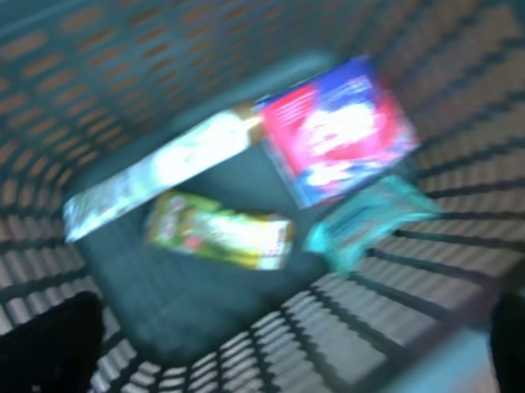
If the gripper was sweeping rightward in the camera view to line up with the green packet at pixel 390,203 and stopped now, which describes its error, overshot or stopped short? stopped short
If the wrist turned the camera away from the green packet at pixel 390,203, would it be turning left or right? left
